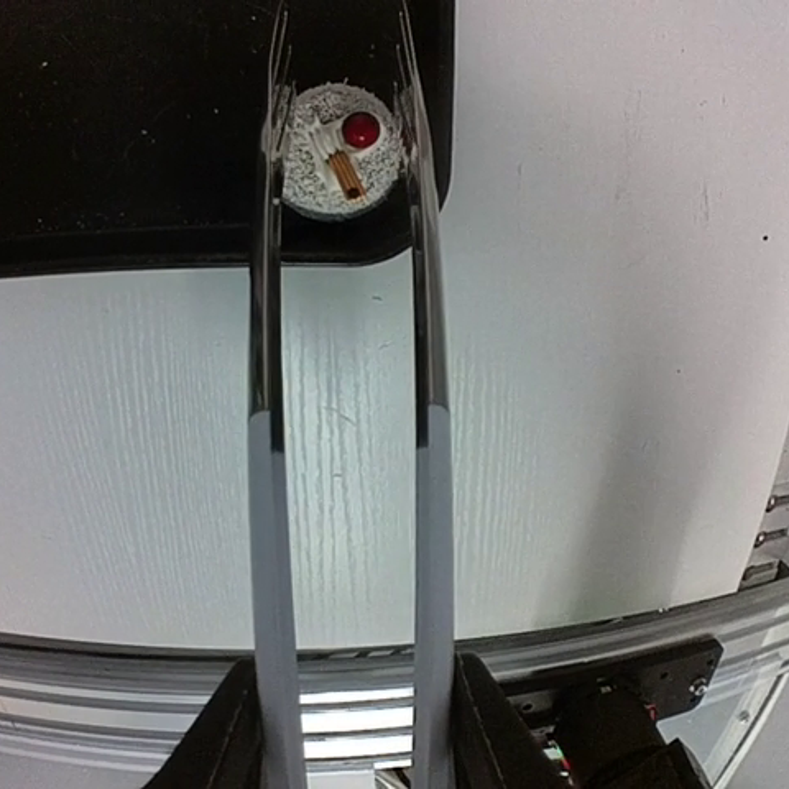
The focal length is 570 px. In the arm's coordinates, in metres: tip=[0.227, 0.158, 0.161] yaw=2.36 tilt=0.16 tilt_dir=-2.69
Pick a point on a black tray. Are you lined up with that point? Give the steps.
Black tray: pixel (94, 150)
Where the gripper would land: (336, 398)
Error right in the picture ≈ -0.101 m
Error up in the picture ≈ 0.117 m
Picture right, in the arm's axes = (cos(yaw), sin(yaw)) = (cos(2.36), sin(2.36)) = (-0.710, 0.704)
Picture up, in the arm's axes = (-sin(yaw), cos(yaw)) = (-0.704, -0.710)
Move = error right * picture right + error up * picture up = -0.101 * (-0.710, 0.704) + 0.117 * (-0.704, -0.710) = (-0.011, -0.154) m
Target = tip + move = (0.227, 0.158) + (-0.011, -0.154) = (0.216, 0.004) m
Distance to move = sqrt((-0.011)^2 + (-0.154)^2) = 0.154 m
Lined up (within 0.02 m)? 0.154 >= 0.02, so no
